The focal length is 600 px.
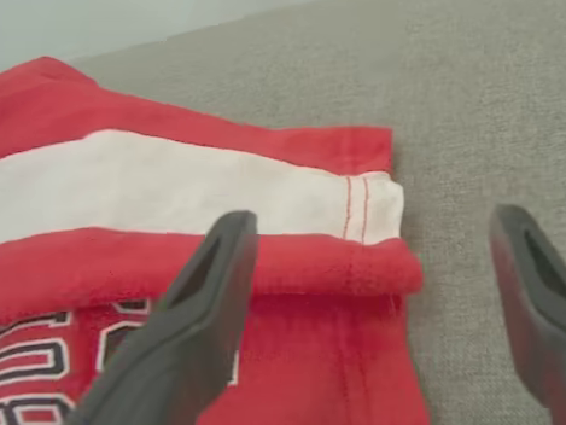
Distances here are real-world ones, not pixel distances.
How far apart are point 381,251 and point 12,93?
140 mm

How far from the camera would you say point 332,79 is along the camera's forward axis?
26.0 centimetres

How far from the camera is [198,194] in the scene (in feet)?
0.54

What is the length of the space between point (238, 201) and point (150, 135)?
0.04 meters

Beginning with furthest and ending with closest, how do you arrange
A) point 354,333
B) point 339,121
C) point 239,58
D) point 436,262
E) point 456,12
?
point 239,58 > point 456,12 > point 339,121 > point 436,262 > point 354,333

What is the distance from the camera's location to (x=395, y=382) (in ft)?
0.43

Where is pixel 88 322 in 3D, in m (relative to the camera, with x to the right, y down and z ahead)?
(-0.043, 0.024, 0.145)

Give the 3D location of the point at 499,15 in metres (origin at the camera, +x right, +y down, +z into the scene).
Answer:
(0.096, -0.089, 0.251)

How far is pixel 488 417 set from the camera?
0.13m

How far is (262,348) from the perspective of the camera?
0.471 feet

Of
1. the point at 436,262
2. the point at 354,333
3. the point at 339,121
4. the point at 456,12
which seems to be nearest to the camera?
the point at 354,333

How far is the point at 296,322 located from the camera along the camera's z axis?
0.479ft

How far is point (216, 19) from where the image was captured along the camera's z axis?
1.868 ft

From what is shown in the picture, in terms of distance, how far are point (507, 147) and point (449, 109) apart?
3.3 centimetres

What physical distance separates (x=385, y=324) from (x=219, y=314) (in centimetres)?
6.7

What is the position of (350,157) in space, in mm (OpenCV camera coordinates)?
(21, -17, 189)

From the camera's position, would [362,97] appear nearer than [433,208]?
No

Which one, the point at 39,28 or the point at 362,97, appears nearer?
the point at 362,97

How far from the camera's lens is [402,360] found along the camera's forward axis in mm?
137

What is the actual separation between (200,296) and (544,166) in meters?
0.13

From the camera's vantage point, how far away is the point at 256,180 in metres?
0.17

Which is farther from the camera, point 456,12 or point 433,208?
point 456,12

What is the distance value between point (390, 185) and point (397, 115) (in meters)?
0.06
